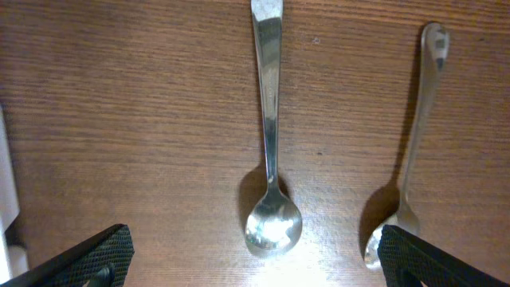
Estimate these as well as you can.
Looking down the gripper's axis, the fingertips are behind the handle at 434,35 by 11.4 centimeters.
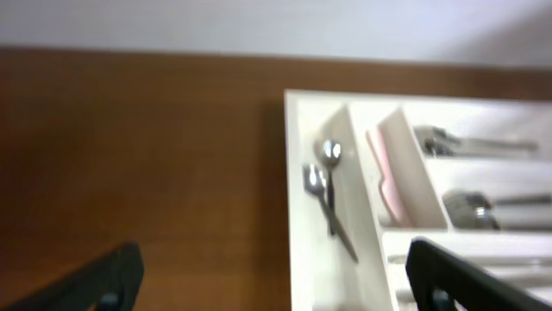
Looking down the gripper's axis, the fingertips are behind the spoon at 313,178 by 24.1 centimeters.
